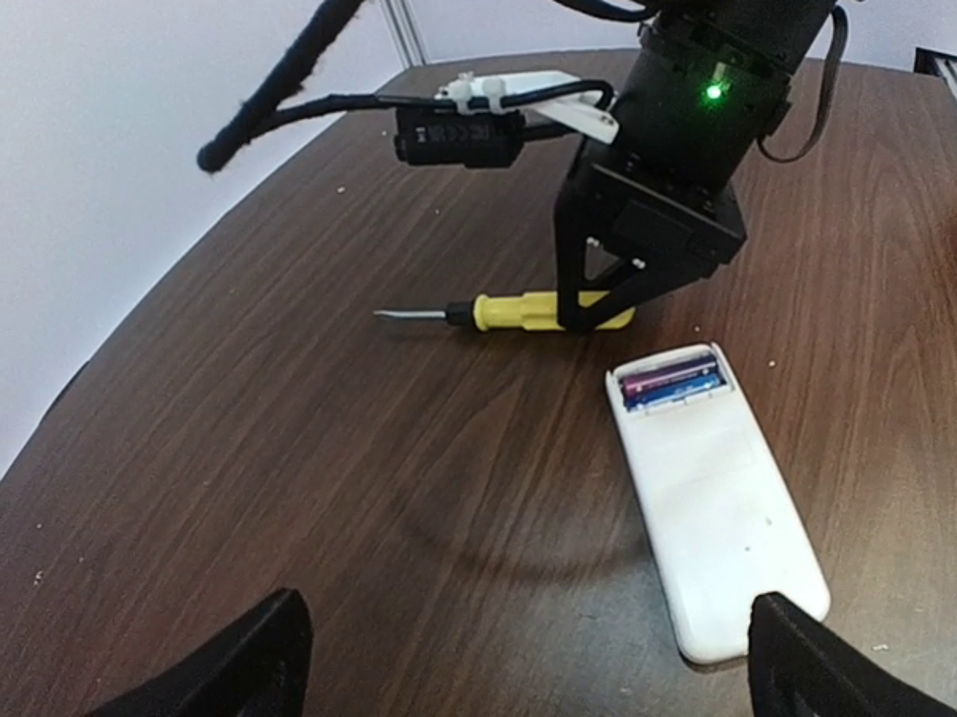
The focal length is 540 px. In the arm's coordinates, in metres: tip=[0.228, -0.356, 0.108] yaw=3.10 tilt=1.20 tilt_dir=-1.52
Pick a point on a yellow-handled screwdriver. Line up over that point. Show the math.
Yellow-handled screwdriver: at (531, 312)
Where the gripper would land: (591, 690)
Gap right in the picture ~ -0.017 m
Gap up in the picture ~ 0.175 m
Picture right, in the arm's axes = (cos(yaw), sin(yaw)) = (cos(3.10), sin(3.10)) = (-0.999, 0.042)
Picture up, in the arm's axes = (-sin(yaw), cos(yaw)) = (-0.042, -0.999)
Move = gap right * picture right + gap up * picture up = -0.017 * (-0.999, 0.042) + 0.175 * (-0.042, -0.999) = (0.010, -0.176) m
Target = tip + move = (0.228, -0.356) + (0.010, -0.176) = (0.238, -0.532) m
Length of the move = sqrt(0.010**2 + (-0.176)**2) = 0.176 m
Lined up before the move (within 0.02 m)? 0.176 >= 0.02, so no
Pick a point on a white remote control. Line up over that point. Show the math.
White remote control: at (728, 541)
Where the gripper would land: (591, 690)
Gap right in the picture ~ 0.052 m
Gap up in the picture ~ 0.043 m
Picture right, in the arm's axes = (cos(yaw), sin(yaw)) = (cos(3.10), sin(3.10)) = (-0.999, 0.042)
Picture up, in the arm's axes = (-sin(yaw), cos(yaw)) = (-0.042, -0.999)
Move = gap right * picture right + gap up * picture up = 0.052 * (-0.999, 0.042) + 0.043 * (-0.042, -0.999) = (-0.054, -0.041) m
Target = tip + move = (0.228, -0.356) + (-0.054, -0.041) = (0.174, -0.397) m
Length of the move = sqrt((-0.054)**2 + (-0.041)**2) = 0.068 m
Lined up before the move (within 0.02 m)? 0.068 >= 0.02, so no
